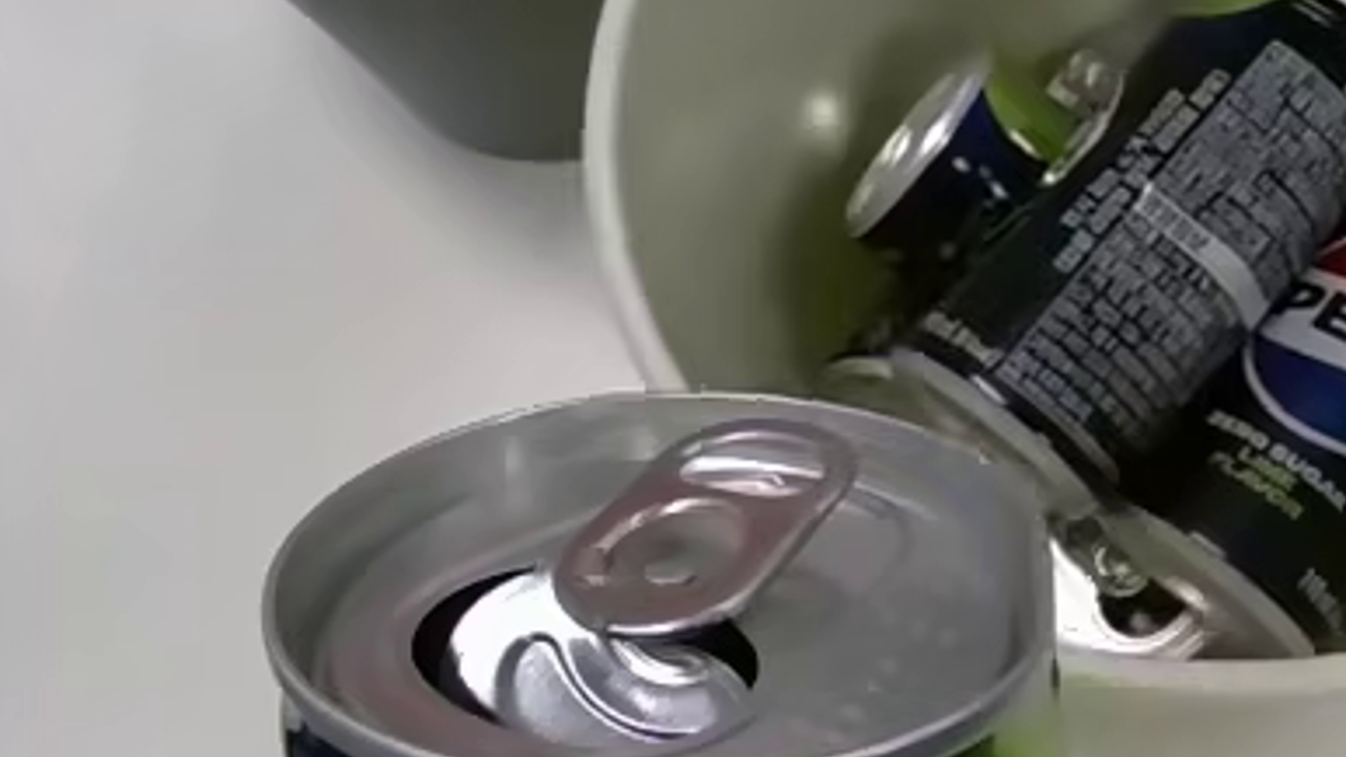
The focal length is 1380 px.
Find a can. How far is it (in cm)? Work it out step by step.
Position in the image: (1222, 158)
Edge pixels: (1087, 156), (1267, 304)
Span in pixels = sqrt((1267 - 1087)^2 + (304 - 156)^2) = 233 px
Real span ≈ 4.4 cm
Depth = focal length * real span / span in pixels = 1380 * 4.4 / 233 = 26.1 cm
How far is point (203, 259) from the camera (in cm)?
54.1
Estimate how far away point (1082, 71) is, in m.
0.355
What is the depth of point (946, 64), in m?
0.346
